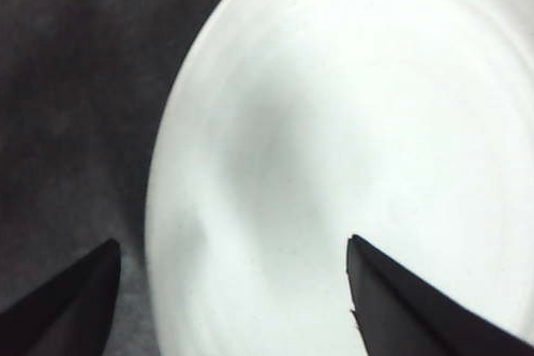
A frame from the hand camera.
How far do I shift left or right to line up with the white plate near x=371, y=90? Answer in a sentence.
The off-center distance of the white plate near x=371, y=90 from the gripper centerline is 2.0 in to the right.
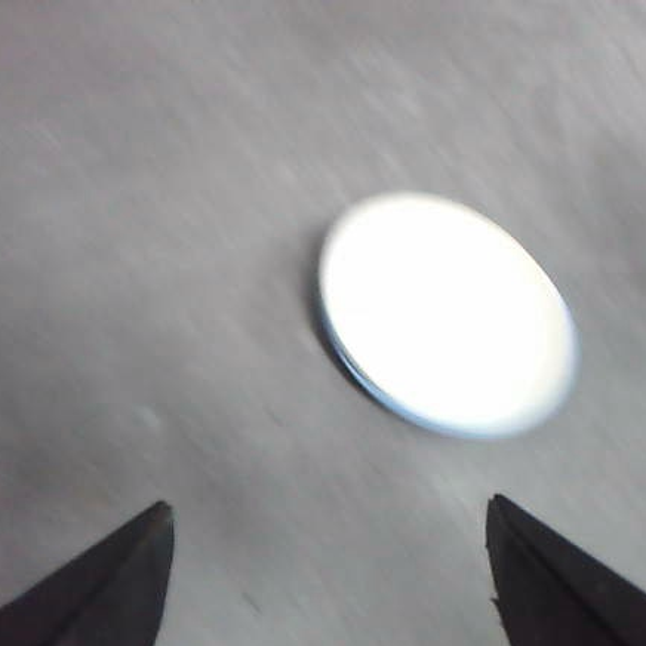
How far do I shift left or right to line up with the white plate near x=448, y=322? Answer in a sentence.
The off-center distance of the white plate near x=448, y=322 from the gripper centerline is 3.5 in to the right.
